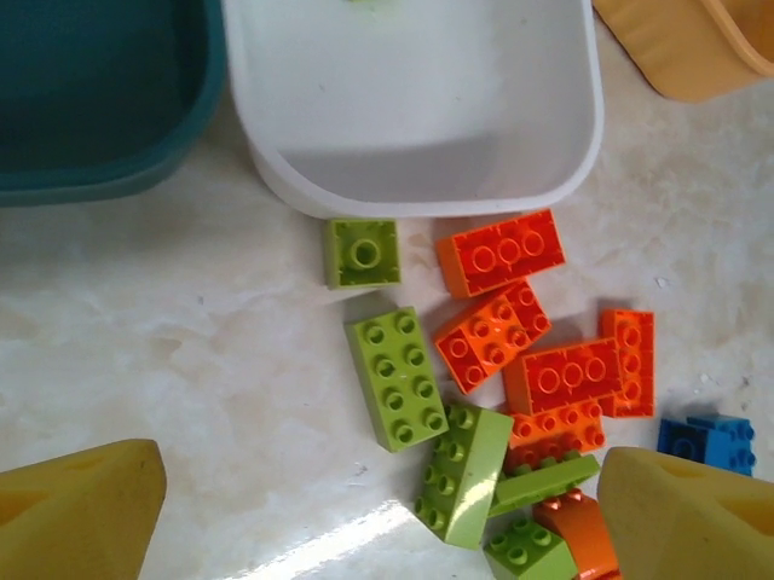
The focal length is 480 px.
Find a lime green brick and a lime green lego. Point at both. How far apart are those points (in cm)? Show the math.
Lime green brick: pixel (360, 247), depth ≈ 22.6 cm
Lime green lego: pixel (461, 474), depth ≈ 22.1 cm
Gap across the image ≈ 11.6 cm
Depth gap = 22.6 - 22.1 = 0.5 cm
Straight-line distance = sqrt(gap across the image^2 + depth gap^2) = sqrt(11.6^2 + 0.5^2) = 11.6 cm
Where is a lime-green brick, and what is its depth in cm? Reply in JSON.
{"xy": [530, 486], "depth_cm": 23.4}
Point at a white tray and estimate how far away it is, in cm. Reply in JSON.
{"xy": [382, 108], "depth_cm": 24.8}
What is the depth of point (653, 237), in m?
0.311
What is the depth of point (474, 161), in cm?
26.4
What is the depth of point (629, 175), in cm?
30.7
